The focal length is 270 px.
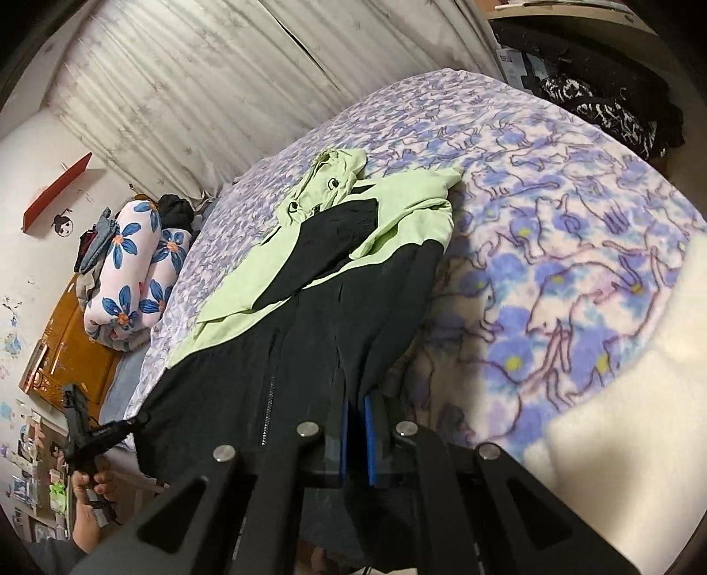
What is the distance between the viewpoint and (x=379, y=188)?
18.13 inches

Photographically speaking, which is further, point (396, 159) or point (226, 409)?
point (396, 159)

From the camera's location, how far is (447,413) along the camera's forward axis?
0.20 m

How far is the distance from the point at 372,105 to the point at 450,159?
734 millimetres

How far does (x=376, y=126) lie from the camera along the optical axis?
0.72 metres

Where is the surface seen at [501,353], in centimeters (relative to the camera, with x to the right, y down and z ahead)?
(12.3, 4.0, 19.9)

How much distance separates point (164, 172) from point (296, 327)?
171.3 cm

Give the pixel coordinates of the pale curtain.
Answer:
[199,89]

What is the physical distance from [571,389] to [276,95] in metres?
1.64

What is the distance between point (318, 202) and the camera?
60.2cm

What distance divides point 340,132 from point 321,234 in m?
0.65

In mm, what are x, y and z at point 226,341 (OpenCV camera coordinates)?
(-217, 62, 421)

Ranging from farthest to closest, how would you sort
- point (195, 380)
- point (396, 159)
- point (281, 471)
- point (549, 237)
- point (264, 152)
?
point (264, 152)
point (396, 159)
point (195, 380)
point (549, 237)
point (281, 471)

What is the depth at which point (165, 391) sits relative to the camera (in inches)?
14.04

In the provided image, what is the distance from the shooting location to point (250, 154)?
1.40 meters

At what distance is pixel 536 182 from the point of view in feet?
0.96

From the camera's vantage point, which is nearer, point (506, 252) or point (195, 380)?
point (506, 252)

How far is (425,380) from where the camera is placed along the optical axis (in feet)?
0.76
